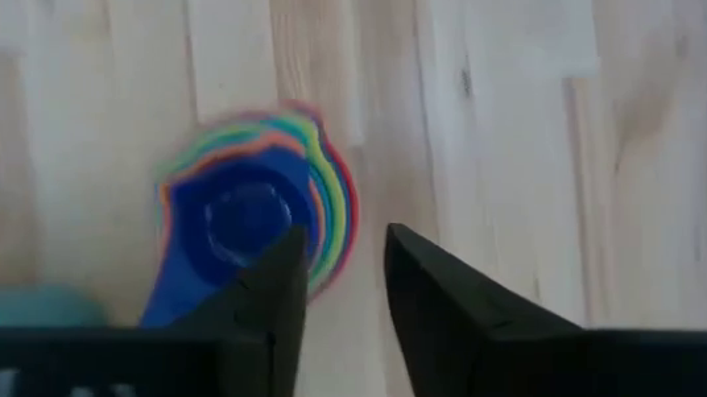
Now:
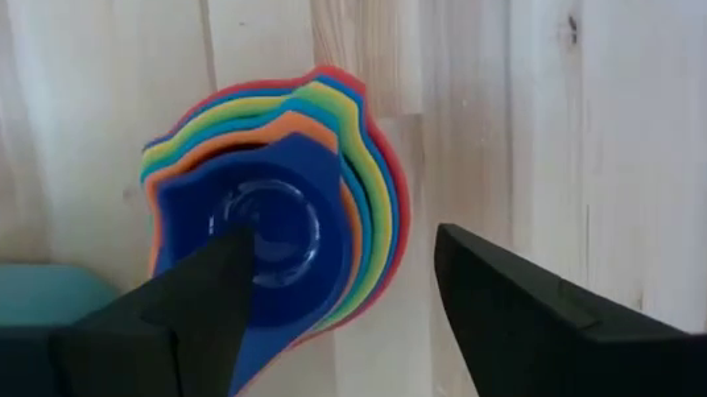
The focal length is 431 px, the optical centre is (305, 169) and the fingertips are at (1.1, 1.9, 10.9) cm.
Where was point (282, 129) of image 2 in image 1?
[266, 143]
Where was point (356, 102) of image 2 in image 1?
[317, 125]
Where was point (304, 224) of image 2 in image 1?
[279, 216]
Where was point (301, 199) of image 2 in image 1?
[275, 196]
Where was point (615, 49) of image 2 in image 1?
[495, 96]
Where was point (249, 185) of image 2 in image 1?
[240, 185]
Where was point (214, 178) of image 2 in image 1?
[214, 180]
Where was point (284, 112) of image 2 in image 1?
[266, 131]
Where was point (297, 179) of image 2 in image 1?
[277, 176]
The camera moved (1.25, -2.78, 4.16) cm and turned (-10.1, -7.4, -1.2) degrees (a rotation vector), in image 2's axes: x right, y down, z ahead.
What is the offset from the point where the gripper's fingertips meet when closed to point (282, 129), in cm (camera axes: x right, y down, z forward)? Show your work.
Match in image 1: (266, 143)
Lens distortion: small
Without the rotation = (266, 143) rotated by (10.1, 7.4, 1.2) degrees = (323, 65)
Disparity in y = 65 - 129 = -64 px
Pixels from centre = 65 - 169 = -104 px
Depth = (focal length * move down - pixels from centre * move ahead) / disparity = (431 * (-2.78) - (-104) * 4.16) / (-64) = (-1198.18 - (-432.64)) / (-64) = -765.54 / (-64) = 12.0 cm
Right of the camera = (x - centre x) * depth / focal length = (282 - 305) * 12.0 / 431 = -0.6 cm
Down from the camera = (y - centre y) * depth / focal length = (129 - 169) * 12.0 / 431 = -1.1 cm
From the fingertips = (right, down, depth) - fingertips = (-0.6, -1.1, 12.0) - (1.1, 1.9, 10.9) = (-1.7, -3.0, 1.1) cm
Is that point where the fingertips would close? no
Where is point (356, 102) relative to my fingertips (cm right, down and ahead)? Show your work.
Match in image 1: (317, 125)
Lens distortion: small
Without the rotation = (317, 125) rotated by (10.1, 7.4, 1.2) degrees = (377, 46)
Disparity in y = 46 - 102 = -56 px
Pixels from centre = 46 - 169 = -123 px
Depth = (focal length * move down - pixels from centre * move ahead) / disparity = (431 * (-2.78) - (-123) * 4.16) / (-56) = (-1198.18 - (-511.68)) / (-56) = -686.5 / (-56) = 12.3 cm
Right of the camera = (x - centre x) * depth / focal length = (356 - 305) * 12.3 / 431 = 1.5 cm
Down from the camera = (y - centre y) * depth / focal length = (102 - 169) * 12.3 / 431 = -1.9 cm
From the fingertips = (right, down, depth) - fingertips = (1.5, -1.9, 12.3) - (1.1, 1.9, 10.9) = (0.4, -3.8, 1.4) cm
Is that point where the fingertips would close? no
